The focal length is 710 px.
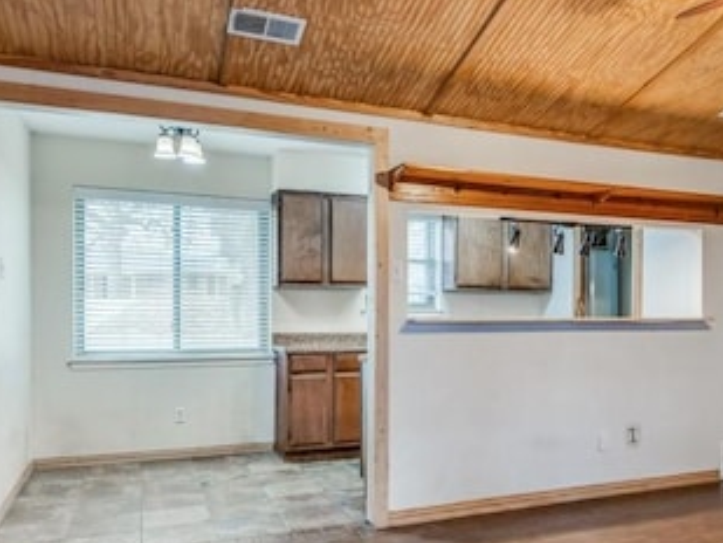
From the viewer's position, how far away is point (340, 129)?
14.0 feet

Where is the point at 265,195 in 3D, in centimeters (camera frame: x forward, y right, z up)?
(679, -83, 68)

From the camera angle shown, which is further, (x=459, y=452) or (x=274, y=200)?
(x=274, y=200)

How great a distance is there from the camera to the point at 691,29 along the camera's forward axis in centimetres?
368

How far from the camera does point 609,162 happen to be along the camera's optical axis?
15.9ft

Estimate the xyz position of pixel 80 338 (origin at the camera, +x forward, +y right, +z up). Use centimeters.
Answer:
(632, -227, -57)

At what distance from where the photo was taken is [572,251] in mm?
5348

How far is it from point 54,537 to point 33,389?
7.02 ft

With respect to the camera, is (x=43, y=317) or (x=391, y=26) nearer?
(x=391, y=26)

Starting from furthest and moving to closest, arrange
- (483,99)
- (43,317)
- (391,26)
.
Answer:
(43,317), (483,99), (391,26)

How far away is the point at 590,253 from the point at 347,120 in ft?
6.87

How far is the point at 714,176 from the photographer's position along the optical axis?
5107mm

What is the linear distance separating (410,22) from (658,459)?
3402 millimetres

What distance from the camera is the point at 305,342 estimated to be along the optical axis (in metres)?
6.22

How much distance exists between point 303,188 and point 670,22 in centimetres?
360

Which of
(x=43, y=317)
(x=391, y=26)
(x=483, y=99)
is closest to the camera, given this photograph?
(x=391, y=26)

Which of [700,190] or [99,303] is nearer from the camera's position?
[700,190]

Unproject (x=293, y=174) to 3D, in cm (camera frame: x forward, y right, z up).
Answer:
(649, -55, 84)

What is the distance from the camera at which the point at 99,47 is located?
3782mm

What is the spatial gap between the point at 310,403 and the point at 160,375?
132 centimetres

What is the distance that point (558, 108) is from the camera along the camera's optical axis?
4410mm

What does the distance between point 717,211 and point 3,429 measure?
5.01 metres

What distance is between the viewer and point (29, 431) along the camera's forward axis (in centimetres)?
596
